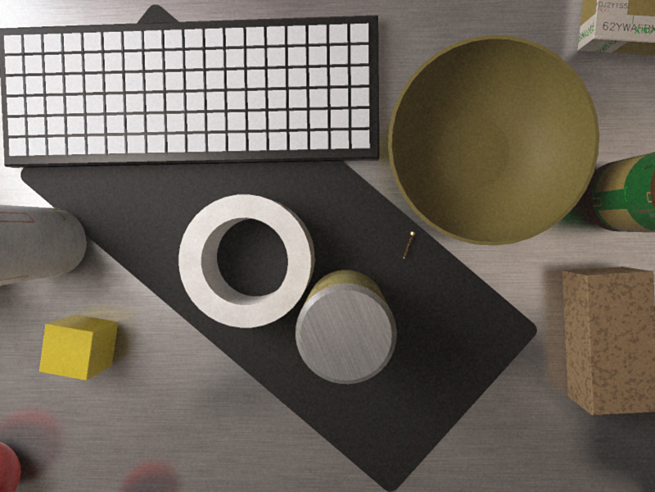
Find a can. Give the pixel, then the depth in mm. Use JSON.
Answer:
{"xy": [345, 328], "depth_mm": 326}

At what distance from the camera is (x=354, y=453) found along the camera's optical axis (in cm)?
44.3

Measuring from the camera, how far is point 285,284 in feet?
1.277

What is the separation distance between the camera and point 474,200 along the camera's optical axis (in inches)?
16.59

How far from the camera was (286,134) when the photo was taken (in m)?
0.415

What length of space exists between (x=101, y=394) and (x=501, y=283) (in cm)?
40.8

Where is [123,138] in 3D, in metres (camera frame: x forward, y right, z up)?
(0.422, -0.191, 0.100)

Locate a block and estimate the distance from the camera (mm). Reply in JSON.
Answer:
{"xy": [78, 346], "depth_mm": 404}

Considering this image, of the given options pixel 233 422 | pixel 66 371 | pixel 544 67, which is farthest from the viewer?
pixel 233 422

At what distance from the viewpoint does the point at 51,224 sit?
1.296 ft

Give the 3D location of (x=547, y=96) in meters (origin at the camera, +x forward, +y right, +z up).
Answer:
(0.390, 0.190, 0.129)

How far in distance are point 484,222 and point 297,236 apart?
0.550ft

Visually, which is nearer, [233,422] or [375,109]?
[375,109]

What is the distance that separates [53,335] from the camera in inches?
15.93

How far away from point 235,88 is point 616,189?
34.1cm

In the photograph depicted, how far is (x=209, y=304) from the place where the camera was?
15.47 inches

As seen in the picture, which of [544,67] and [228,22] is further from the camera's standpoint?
[228,22]

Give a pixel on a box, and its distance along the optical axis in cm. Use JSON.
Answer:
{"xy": [610, 339], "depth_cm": 38.5}

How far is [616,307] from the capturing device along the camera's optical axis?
38.3cm

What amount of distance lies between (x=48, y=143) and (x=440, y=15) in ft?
1.265
